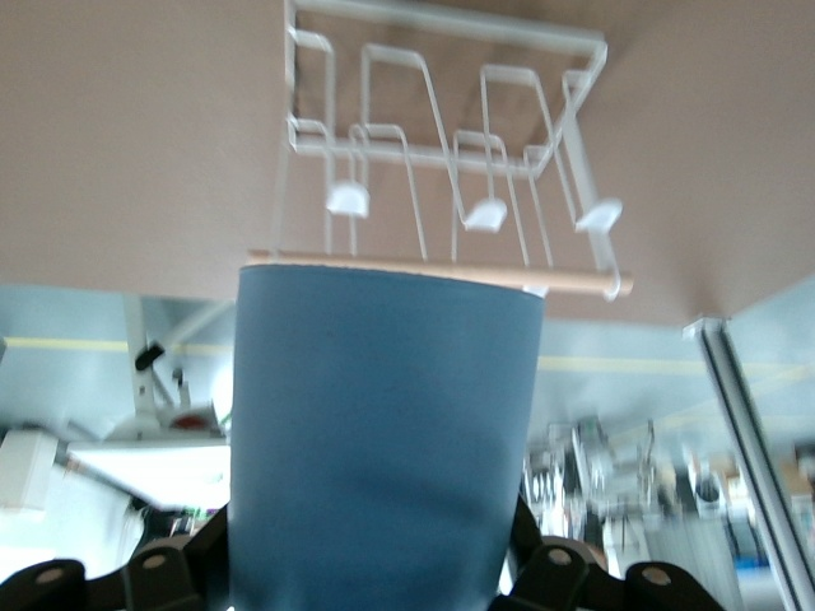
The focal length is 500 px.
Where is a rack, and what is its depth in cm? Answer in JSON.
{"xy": [446, 139], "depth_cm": 43.6}
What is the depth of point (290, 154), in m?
0.440
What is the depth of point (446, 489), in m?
0.097
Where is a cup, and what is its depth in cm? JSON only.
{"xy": [381, 432], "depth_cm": 9.3}
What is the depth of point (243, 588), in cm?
10.6
